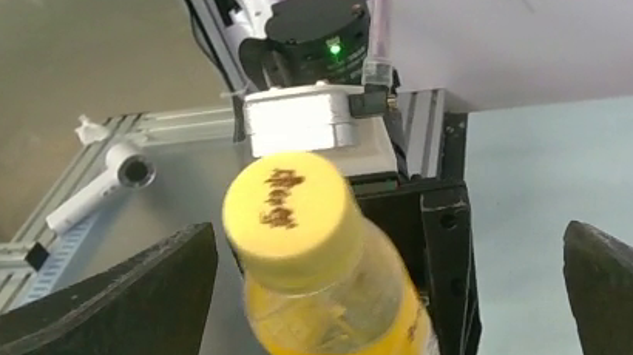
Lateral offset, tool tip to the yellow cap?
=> 2.2 centimetres to the left.
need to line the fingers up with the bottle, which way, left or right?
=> Left.
